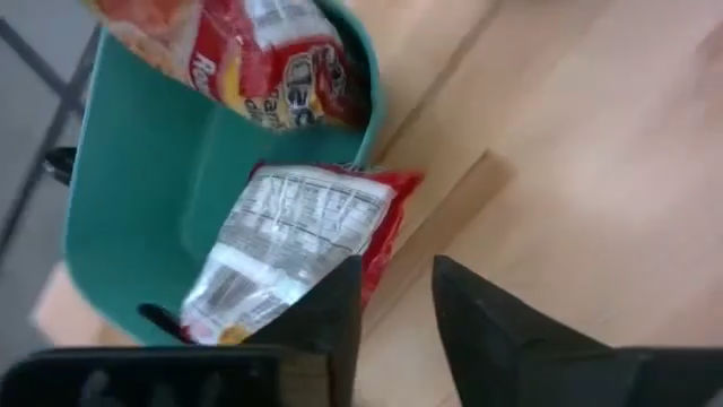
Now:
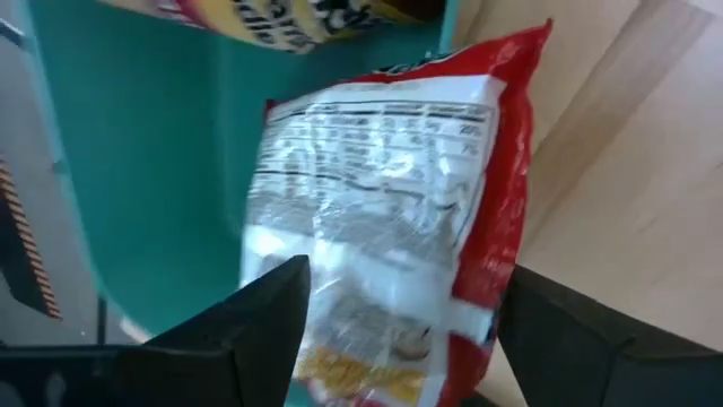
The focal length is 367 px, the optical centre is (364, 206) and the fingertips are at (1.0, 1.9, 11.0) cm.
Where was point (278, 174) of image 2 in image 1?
[254, 214]
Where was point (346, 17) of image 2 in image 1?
[308, 119]
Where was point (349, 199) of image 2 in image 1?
[294, 239]
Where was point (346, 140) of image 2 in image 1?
[304, 200]
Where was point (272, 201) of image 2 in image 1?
[243, 231]
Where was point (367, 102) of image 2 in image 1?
[322, 180]
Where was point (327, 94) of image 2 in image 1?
[300, 169]
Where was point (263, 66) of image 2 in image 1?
[246, 131]
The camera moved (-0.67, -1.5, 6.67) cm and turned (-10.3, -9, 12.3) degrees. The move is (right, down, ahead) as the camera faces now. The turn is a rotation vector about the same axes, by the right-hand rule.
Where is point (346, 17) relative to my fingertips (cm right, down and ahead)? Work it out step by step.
Same point in image 1: (308, 119)
Lens distortion: small
Without the rotation = (308, 119) rotated by (10.3, 9, -12.3) degrees = (339, 56)
Shift in y = 56 - 17 = 39 px
Pixels from centre = 56 - 206 = -150 px
Depth = (focal length * move down - pixels from centre * move ahead) / shift = (367 * (-1.5) - (-150) * 6.67) / 39 = (-550.5 - (-1000.5)) / 39 = 450 / 39 = 11.5 cm
Right of the camera = (x - centre x) * depth / focal length = (346 - 364) * 11.5 / 367 = -0.6 cm
Down from the camera = (y - centre y) * depth / focal length = (17 - 206) * 11.5 / 367 = -5.9 cm
From the fingertips = (right, down, depth) - fingertips = (-0.6, -5.9, 11.5) - (1.0, 1.9, 11.0) = (-1.6, -7.8, 0.5) cm
Between the fingers? no
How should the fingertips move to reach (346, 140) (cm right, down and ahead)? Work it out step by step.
Same point in image 1: (304, 200)
Lens distortion: small
Without the rotation = (304, 200) rotated by (10.3, 9, -12.3) degrees = (354, 141)
Shift in x = 354 - 346 = 8 px, too small to triangulate
Depth by eye ~ 10.8 cm
Right of the camera = (x - centre x) * depth / focal length = (346 - 364) * 10.8 / 367 = -0.5 cm
Down from the camera = (y - centre y) * depth / focal length = (140 - 206) * 10.8 / 367 = -1.9 cm
From the fingertips = (right, down, depth) - fingertips = (-0.5, -1.9, 10.8) - (1.0, 1.9, 11.0) = (-1.5, -3.8, -0.2) cm
Between the fingers? no
